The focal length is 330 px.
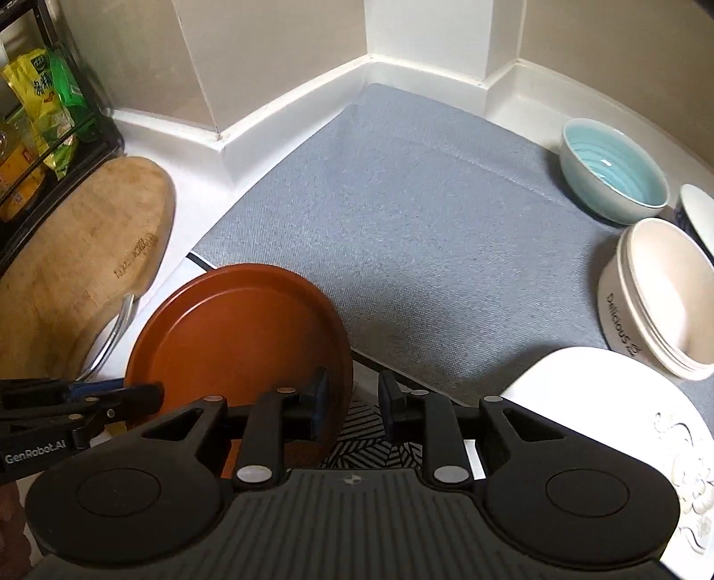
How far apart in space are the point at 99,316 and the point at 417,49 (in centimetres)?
41.3

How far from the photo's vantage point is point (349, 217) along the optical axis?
0.25m

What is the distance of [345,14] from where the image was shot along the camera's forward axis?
10.33 inches

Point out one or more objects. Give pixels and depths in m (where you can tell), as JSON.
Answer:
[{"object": "mat", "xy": [424, 232], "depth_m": 0.237}, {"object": "white patterned plate", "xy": [625, 401], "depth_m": 0.135}, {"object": "blue-and-white bowl", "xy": [696, 213]}, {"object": "black wire rack", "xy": [111, 141]}, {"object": "pale blue bowl", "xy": [616, 172], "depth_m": 0.239}]

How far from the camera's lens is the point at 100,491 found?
4.1 centimetres

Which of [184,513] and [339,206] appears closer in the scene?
[184,513]

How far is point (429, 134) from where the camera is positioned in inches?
11.51

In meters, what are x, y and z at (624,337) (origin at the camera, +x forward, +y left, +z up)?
(0.161, -0.177, -0.025)

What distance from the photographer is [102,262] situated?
24.0 centimetres

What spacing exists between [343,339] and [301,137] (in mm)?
245

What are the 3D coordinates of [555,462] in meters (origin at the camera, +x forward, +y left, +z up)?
(0.054, -0.043, -0.034)

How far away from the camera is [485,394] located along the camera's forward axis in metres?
0.18

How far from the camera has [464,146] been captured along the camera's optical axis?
28.3 centimetres

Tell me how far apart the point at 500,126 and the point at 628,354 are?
262 mm

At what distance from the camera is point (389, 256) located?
228mm

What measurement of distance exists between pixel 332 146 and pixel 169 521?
305 millimetres

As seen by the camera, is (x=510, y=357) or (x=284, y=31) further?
(x=284, y=31)

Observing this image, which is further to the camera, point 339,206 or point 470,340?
point 339,206
